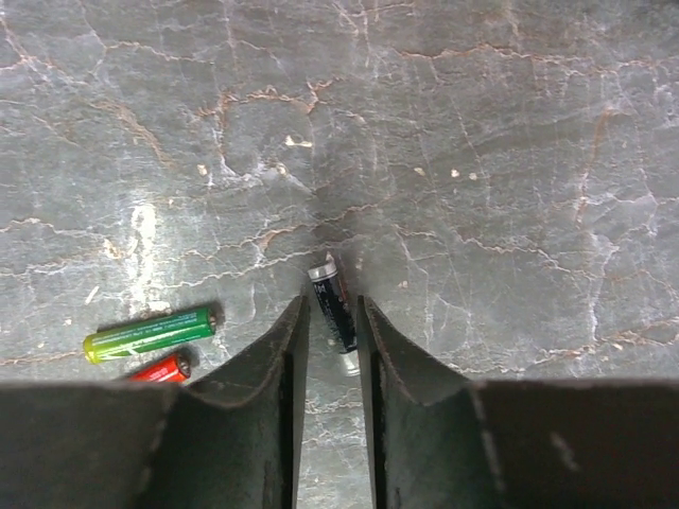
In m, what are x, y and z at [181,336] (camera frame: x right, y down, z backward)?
(-0.053, 0.028, -0.141)

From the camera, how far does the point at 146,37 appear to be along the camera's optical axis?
13.4cm

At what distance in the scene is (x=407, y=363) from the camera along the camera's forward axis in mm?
88

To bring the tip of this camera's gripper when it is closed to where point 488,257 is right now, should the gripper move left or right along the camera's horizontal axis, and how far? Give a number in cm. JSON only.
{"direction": "right", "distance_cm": 6.0}

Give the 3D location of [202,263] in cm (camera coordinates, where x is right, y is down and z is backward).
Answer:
(-4.8, 0.3, -14.7)

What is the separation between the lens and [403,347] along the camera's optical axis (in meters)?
0.10

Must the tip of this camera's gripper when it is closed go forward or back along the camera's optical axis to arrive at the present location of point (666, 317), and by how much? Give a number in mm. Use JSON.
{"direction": "forward", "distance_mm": 23}

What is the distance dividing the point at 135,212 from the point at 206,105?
0.144ft

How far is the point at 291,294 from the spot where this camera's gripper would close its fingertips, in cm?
1.6

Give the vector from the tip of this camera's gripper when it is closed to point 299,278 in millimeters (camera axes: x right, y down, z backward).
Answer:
(-12, -10, -3)

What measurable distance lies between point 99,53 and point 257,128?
5.5 centimetres

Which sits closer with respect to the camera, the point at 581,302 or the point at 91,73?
the point at 91,73

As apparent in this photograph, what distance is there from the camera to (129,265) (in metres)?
0.14

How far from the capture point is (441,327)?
0.16 m

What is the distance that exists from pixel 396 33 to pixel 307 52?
1.24 inches

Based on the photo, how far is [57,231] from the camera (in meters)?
0.14

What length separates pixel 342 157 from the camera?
5.77 inches

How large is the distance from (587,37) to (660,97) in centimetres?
3.8

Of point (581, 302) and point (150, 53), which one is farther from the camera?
point (581, 302)

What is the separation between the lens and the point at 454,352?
164 mm

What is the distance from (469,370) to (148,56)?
0.16 meters

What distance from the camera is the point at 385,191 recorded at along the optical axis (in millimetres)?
150

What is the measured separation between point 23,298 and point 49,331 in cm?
1.4

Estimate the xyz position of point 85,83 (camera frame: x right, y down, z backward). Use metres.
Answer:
(-0.082, -0.056, -0.134)
